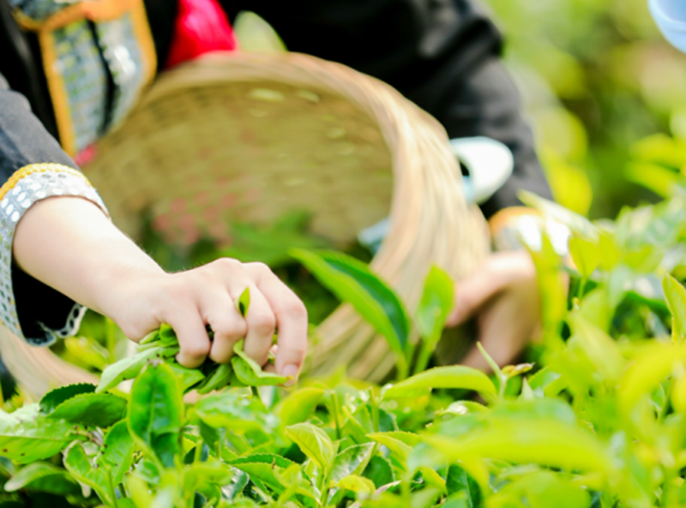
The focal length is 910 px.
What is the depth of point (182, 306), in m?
0.59
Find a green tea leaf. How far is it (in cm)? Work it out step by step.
Location: (527, 445)
Opposite edges: (423, 438), (604, 450)
Apparent span = √((604 − 423)² + (450 − 438)²) = 181 px
True span ≈ 9.0 cm
Depth = focal length × true span ÷ apparent span = 910 × 9.0 ÷ 181 = 45.2 cm
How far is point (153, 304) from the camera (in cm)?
60.4
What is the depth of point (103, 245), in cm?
65.7
